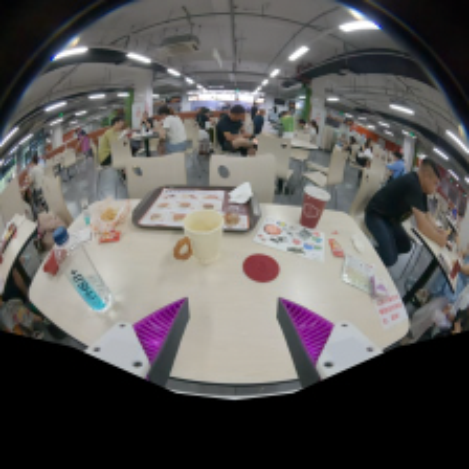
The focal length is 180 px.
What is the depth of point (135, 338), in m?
0.075
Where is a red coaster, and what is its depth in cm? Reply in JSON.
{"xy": [260, 266], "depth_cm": 44.0}
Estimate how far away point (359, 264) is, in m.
0.450
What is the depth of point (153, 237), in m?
0.498
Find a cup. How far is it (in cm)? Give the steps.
Position in the image: (208, 222)
Edge pixels: (195, 257), (203, 210)
Apparent size = √((203 - 195)² + (257 - 210)²) = 48 px
Actual size ≈ 11.5 cm
Distance from the camera = focal length · actual size / apparent size = 180 · 11.5 / 48 = 43.1 cm
